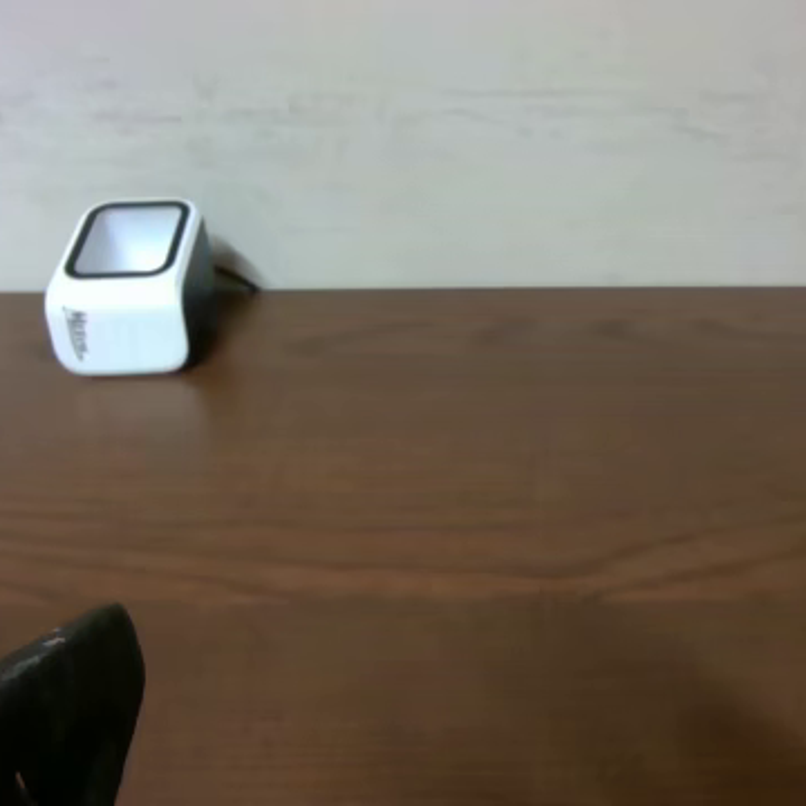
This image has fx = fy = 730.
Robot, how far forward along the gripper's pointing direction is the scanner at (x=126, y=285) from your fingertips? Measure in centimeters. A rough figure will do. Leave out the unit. 38
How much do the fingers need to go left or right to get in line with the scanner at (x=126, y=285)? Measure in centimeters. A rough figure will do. 24 left
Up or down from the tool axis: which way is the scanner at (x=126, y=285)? down
